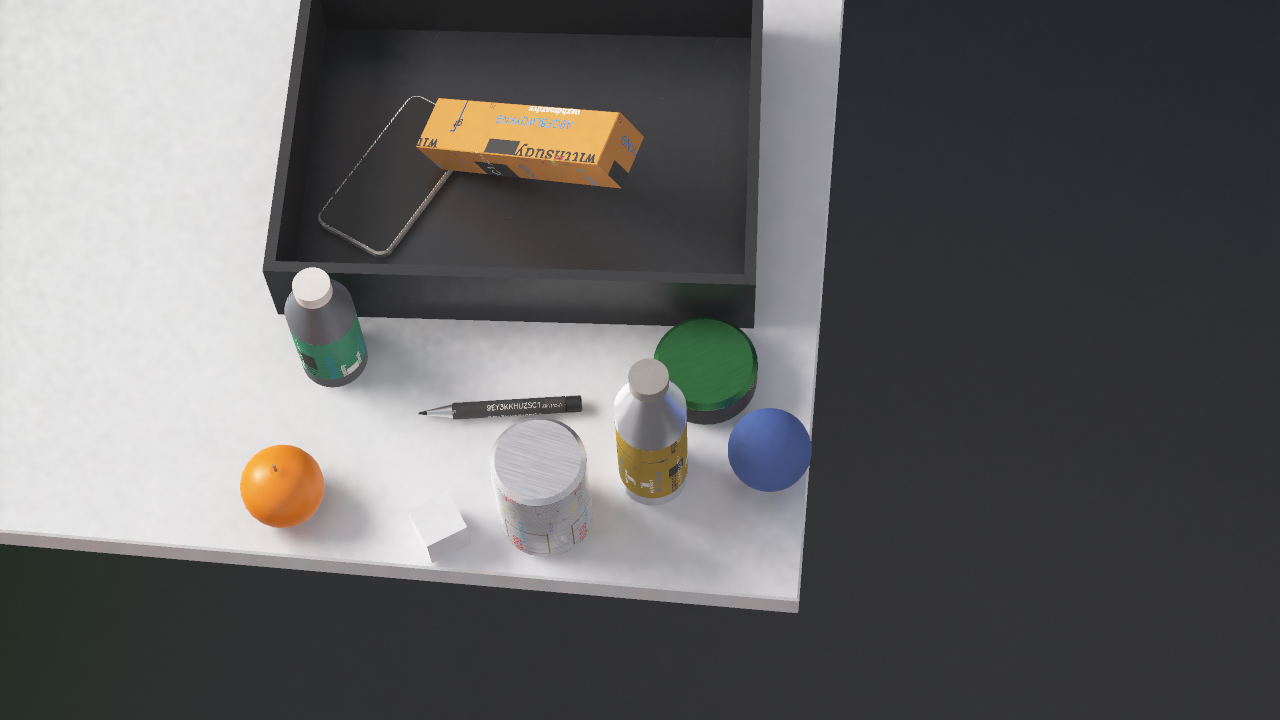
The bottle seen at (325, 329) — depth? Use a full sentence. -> From the look of it, the bottle seen at (325, 329) is 5.8 feet from the camera.
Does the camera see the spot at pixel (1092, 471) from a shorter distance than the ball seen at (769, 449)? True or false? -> False.
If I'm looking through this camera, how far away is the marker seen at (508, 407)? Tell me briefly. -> The marker seen at (508, 407) sits 6.0 feet from the camera.
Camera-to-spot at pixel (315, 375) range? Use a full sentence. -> The spot at pixel (315, 375) appears at a camera distance of 6.0 feet.
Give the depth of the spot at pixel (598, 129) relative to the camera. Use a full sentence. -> From the viewpoint of this photo, the spot at pixel (598, 129) is 5.9 feet away.
